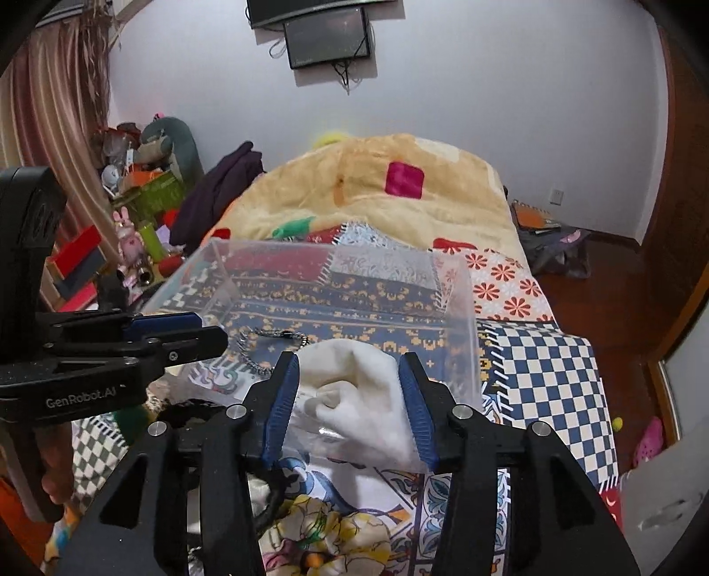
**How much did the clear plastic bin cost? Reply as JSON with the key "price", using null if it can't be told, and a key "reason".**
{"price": null, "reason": "The photo does not show what the bin cost."}

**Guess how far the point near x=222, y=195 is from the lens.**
Approx. 71.2 cm.

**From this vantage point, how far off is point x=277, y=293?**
Approx. 29.6 cm.

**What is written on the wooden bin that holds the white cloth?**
The bin is clear plastic, not wooden.

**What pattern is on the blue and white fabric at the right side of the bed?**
It has a checkered pattern of blue and white squares.

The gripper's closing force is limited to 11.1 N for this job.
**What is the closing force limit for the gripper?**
11.1 N

